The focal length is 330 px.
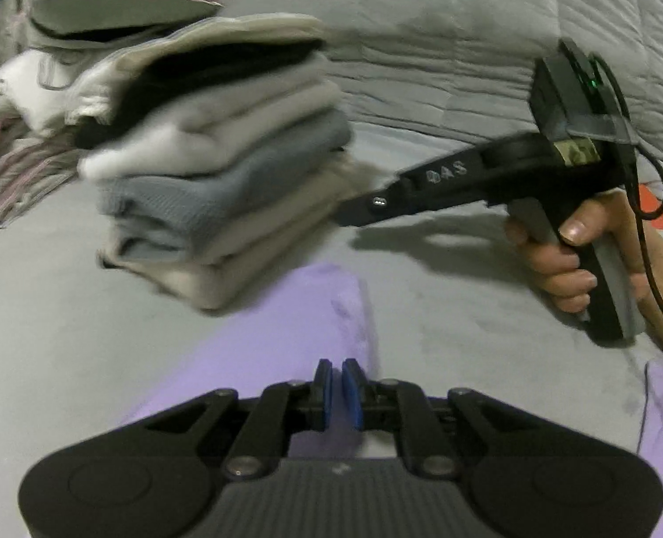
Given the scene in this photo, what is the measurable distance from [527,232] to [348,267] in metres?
0.129

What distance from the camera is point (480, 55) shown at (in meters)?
0.347

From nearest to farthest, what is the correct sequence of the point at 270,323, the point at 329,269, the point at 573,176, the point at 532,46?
1. the point at 573,176
2. the point at 270,323
3. the point at 329,269
4. the point at 532,46

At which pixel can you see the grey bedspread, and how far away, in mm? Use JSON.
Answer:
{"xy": [444, 304], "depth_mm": 202}

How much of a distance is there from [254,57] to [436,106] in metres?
0.318

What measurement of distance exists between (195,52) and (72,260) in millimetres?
262

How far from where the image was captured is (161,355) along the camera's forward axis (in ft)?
0.595

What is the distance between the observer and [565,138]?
132 mm

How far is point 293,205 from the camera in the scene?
24.3 centimetres

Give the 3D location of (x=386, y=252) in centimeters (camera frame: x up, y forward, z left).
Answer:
(1.3, 24.9, -4.2)

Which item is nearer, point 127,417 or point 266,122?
point 127,417

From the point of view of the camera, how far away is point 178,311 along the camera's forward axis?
21.1 cm

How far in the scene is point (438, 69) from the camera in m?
0.395

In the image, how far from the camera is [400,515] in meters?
0.042

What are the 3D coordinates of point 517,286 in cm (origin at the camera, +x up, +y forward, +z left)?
(-1.1, 20.8, -13.3)

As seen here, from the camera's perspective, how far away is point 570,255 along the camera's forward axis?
0.158 metres

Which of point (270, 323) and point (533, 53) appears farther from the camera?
point (533, 53)

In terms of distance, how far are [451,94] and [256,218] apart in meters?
0.362
